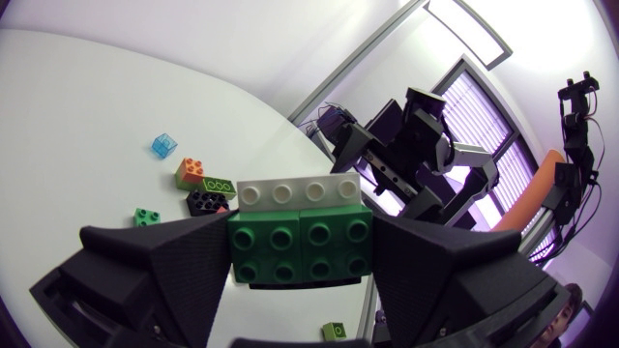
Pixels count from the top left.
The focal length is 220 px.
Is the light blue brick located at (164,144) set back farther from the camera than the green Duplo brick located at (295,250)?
Yep
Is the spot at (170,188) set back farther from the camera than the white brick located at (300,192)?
Yep
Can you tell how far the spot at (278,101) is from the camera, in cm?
134.4
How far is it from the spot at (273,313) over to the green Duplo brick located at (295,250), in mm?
229
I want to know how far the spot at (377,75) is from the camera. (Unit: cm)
216.3
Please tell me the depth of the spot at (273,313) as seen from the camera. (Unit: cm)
24.4
